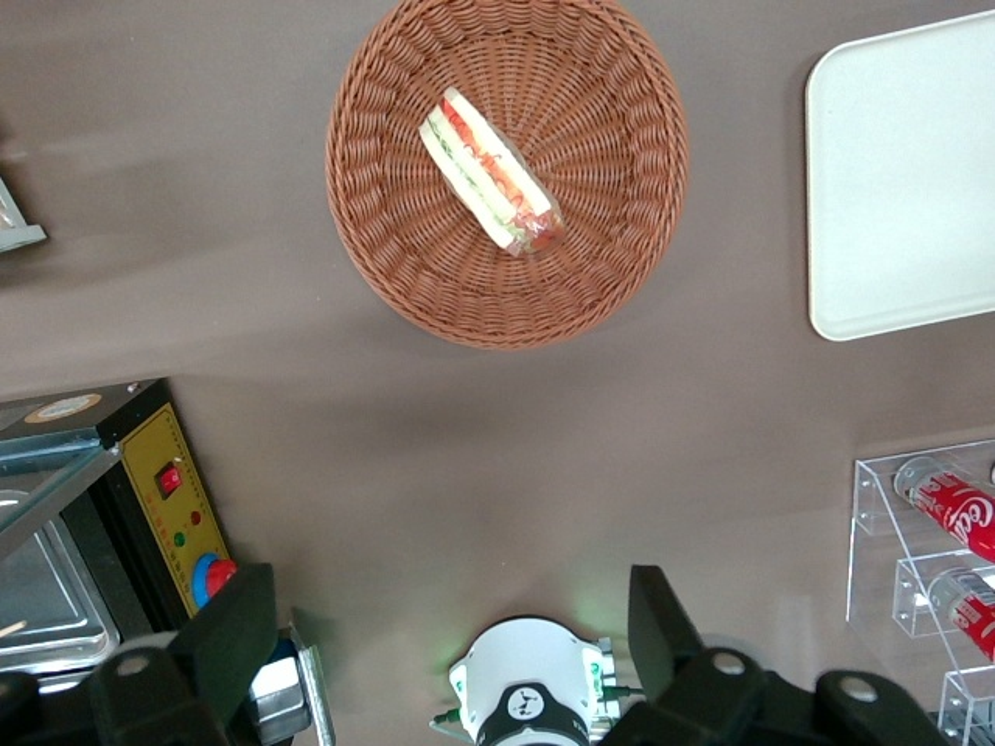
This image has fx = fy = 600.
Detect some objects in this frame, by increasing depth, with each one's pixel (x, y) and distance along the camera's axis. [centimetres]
- wrapped sandwich: [488, 174], 44.9 cm
- brown wicker basket: [591, 103], 50.7 cm
- black toaster oven: [111, 535], 51.0 cm
- white tray: [900, 126], 53.4 cm
- red soda bottle: [958, 502], 58.1 cm
- clear acrylic rack: [897, 549], 69.9 cm

